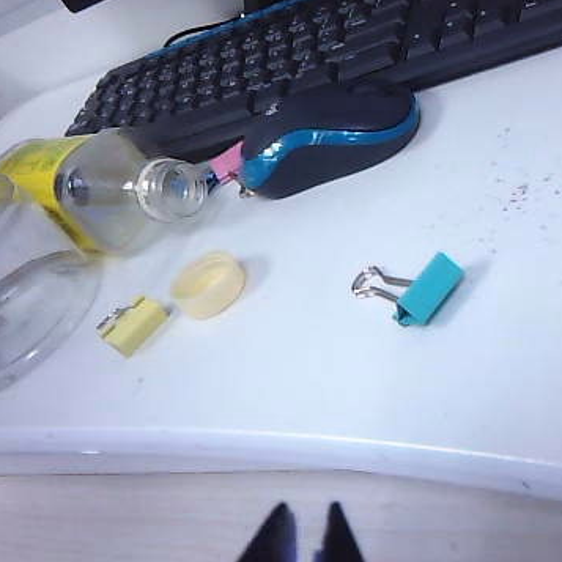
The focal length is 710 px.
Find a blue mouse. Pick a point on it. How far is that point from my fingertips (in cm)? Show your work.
Where the fingertips would meet: pixel (313, 512), depth ≈ 9.6 cm
Blue mouse: pixel (328, 133), depth ≈ 34.0 cm
Forward = object depth - fingertip depth = 34.0 - 9.6 = 24.4 cm
Right of the fingertips ≈ -1.6 cm
Down from the fingertips ≈ -8.5 cm
Distance = sqrt(forward^2 + right^2 + down^2) = sqrt(24.4^2 + (-1.6)^2 + (-8.5)^2) = 25.9 cm
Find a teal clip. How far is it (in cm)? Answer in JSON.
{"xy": [428, 290], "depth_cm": 24.5}
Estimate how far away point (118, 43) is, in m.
0.73
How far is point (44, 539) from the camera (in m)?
0.34
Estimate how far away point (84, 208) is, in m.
0.37
